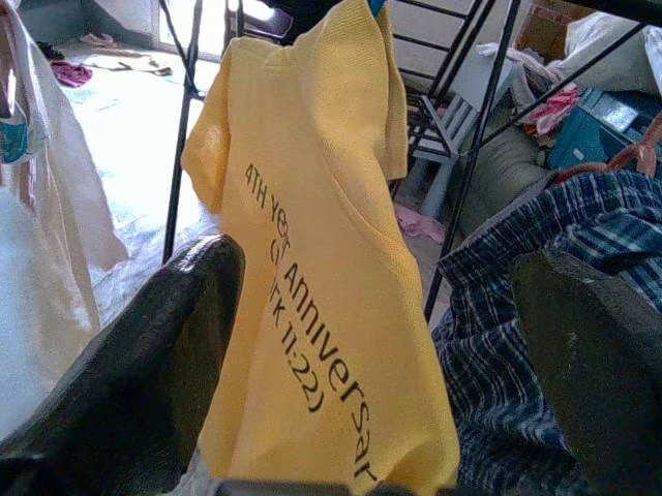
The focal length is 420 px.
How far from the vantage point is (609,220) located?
9.40 inches

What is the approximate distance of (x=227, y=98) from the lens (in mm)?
371

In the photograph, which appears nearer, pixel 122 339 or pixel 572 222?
pixel 122 339

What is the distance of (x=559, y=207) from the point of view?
10.37 inches

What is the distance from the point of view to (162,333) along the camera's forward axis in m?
0.063

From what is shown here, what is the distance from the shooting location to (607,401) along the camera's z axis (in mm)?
70

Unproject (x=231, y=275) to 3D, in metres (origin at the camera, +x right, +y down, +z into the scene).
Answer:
(-0.022, 0.007, 0.092)

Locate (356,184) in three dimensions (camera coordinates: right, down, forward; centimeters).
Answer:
(1.2, -2.6, 19.0)

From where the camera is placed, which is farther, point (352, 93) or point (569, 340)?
point (352, 93)

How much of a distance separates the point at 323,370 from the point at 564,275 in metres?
0.145

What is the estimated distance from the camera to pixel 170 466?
2.72 inches

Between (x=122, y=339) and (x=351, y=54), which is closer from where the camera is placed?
(x=122, y=339)

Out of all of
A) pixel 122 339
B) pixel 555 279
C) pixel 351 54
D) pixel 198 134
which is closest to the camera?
pixel 122 339

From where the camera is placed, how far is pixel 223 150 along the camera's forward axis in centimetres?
38.1

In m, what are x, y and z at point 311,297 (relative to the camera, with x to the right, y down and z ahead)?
(-0.010, 0.028, 0.218)

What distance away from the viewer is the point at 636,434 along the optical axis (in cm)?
6.5

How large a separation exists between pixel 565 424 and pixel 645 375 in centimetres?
2.5

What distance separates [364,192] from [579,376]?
0.402 feet

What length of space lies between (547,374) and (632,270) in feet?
0.584

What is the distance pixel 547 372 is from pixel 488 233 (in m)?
0.239

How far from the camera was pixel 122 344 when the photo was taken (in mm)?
60

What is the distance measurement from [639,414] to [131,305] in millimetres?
81

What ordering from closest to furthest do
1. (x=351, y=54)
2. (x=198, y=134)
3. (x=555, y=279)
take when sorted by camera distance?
(x=555, y=279) → (x=351, y=54) → (x=198, y=134)
